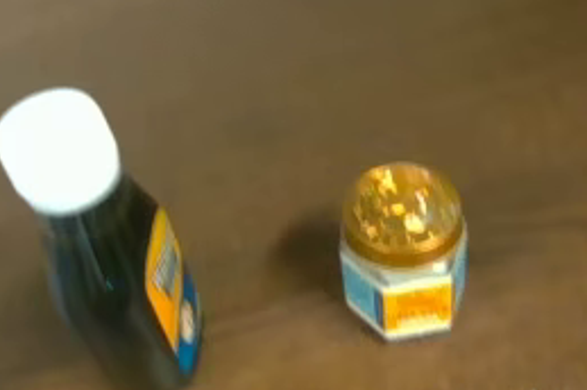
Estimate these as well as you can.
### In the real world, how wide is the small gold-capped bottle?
4.0cm

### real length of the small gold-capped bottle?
6.1cm

